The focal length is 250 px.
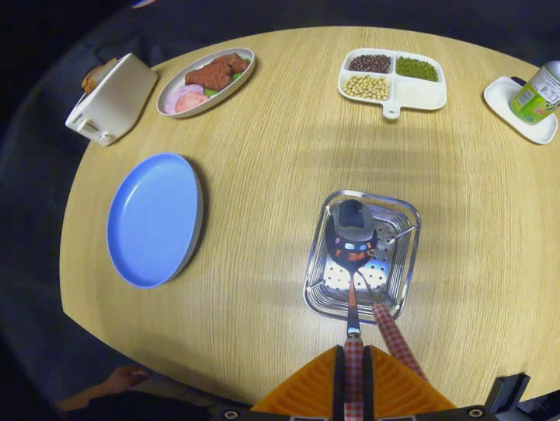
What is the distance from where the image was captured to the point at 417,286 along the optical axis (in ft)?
0.760

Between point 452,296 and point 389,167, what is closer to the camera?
point 452,296

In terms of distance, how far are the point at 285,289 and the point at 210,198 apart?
0.170 m

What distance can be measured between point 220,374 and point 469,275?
0.355m

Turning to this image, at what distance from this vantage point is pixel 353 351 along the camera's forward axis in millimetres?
114

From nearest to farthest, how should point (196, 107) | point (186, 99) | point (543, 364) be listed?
1. point (543, 364)
2. point (196, 107)
3. point (186, 99)

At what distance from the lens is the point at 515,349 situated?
0.162 meters

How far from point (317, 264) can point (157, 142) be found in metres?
0.378

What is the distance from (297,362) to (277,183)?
9.81 inches

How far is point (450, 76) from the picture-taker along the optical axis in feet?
0.942

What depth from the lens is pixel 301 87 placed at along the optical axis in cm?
35.2

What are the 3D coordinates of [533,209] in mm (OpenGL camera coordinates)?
(313, 18, -203)

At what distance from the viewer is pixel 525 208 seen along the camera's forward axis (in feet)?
0.683

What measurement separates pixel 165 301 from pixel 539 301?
1.706 ft

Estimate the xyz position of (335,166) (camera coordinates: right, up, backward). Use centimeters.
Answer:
(6.5, 6.2, -29.9)

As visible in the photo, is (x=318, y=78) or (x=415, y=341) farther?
(x=318, y=78)

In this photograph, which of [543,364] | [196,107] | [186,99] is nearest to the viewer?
[543,364]

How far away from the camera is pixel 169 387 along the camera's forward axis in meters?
0.273

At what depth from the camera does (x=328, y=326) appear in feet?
0.831

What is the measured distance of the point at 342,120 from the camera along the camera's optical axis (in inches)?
12.36

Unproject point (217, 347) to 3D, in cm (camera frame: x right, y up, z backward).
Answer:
(-9.7, -19.8, -28.7)

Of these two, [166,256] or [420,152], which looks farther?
[166,256]

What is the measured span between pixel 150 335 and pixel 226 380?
0.153 m
